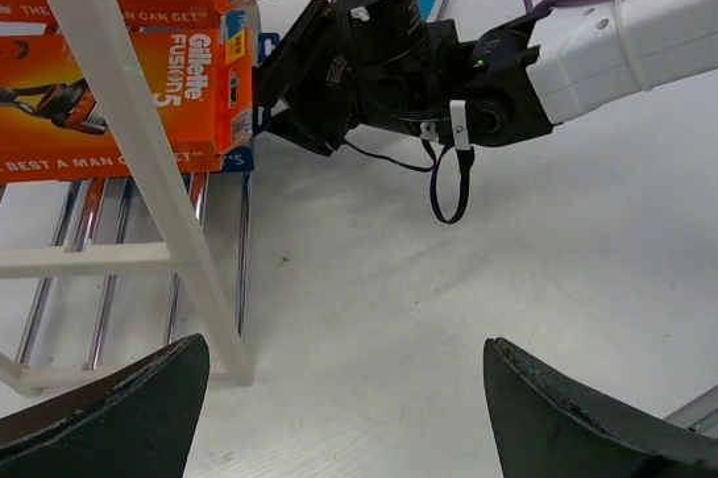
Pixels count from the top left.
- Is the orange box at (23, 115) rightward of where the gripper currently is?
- no
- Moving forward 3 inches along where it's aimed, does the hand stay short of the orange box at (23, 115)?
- yes
